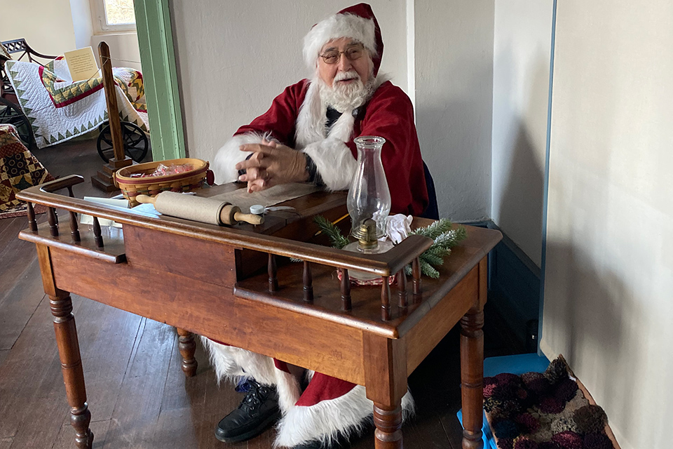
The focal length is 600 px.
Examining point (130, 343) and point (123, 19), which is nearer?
point (130, 343)

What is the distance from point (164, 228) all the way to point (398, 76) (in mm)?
1620

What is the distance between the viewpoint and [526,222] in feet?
7.32

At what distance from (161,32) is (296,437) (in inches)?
68.5

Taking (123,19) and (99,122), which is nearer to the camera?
(99,122)

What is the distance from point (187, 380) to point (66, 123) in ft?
15.7

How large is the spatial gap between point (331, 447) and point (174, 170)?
934 mm

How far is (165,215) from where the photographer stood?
1323mm

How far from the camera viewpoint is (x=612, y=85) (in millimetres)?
1406

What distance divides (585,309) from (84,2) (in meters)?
8.24

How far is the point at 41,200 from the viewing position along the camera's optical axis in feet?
4.83

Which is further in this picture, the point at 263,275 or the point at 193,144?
the point at 193,144

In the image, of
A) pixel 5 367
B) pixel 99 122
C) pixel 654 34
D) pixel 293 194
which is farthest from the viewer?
pixel 99 122

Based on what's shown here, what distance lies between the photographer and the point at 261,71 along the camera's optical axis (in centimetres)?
260

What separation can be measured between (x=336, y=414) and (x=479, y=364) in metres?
0.41

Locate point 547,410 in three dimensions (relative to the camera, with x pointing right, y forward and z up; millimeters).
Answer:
(581, 1668, -513)

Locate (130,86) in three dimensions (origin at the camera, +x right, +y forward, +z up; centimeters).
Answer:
(-217, 637, 145)

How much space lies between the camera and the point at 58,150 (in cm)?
624

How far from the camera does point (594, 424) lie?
154 centimetres

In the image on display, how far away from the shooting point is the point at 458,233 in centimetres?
134

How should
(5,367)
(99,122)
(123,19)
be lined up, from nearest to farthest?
(5,367) < (99,122) < (123,19)

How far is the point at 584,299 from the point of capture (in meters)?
1.63

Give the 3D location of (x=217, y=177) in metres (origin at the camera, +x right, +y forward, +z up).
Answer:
(-0.46, 2.32, 0.18)
